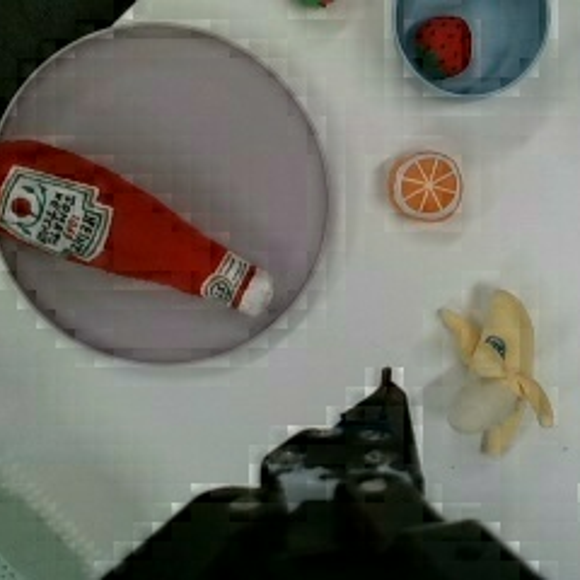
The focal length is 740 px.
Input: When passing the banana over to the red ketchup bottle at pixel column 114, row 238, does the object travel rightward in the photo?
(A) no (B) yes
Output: A
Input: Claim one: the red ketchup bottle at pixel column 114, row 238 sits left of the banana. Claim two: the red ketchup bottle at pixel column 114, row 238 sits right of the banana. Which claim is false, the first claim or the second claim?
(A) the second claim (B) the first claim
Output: A
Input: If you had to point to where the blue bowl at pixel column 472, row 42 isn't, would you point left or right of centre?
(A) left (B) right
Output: A
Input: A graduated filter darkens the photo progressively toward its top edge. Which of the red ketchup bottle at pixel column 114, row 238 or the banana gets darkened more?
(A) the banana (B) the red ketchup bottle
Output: B
